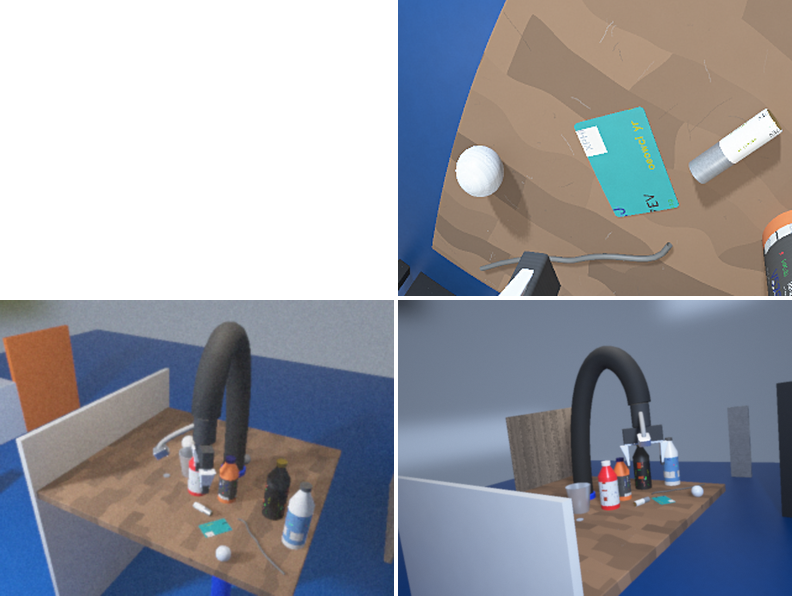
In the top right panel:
Q: Estimate depth: the ball @ (479, 171). Answer in a sentence.
A: The distance between the lens and the ball @ (479, 171) is 26.9 cm.
Q: Estimate depth: the card @ (627, 162). Answer in a sentence.
A: The distance between the lens and the card @ (627, 162) is 26.5 cm.
Q: Estimate depth: the surface at (542, 173). Answer in a sentence.
A: The distance between the lens and the surface at (542, 173) is 29.5 cm.
Q: Estimate depth: the battery @ (735, 146). Answer in a sentence.
A: The distance between the lens and the battery @ (735, 146) is 21.5 cm.
Q: Estimate depth: the surface at (772, 159). Answer in a sentence.
A: The distance between the lens and the surface at (772, 159) is 23.0 cm.
Q: Estimate depth: the surface at (756, 206). Answer in a sentence.
A: The distance between the lens and the surface at (756, 206) is 25.3 cm.
Q: Estimate how far from the lens the surface at (484, 167) is. Answer in a sentence.
A: The camera is separated from the surface at (484, 167) by 27.1 cm.
Q: How much distance separates the camera from the surface at (694, 225)? Answer in a sentence.
A: From where the picture was taken, the surface at (694, 225) is about 27.8 cm away.
